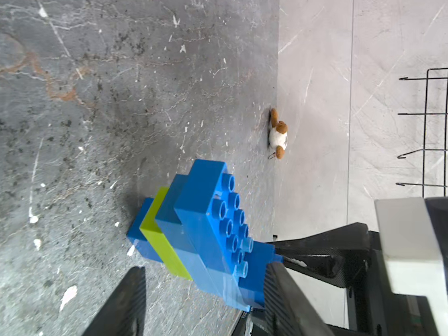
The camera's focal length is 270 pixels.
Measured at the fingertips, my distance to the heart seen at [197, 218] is 1.7 inches.
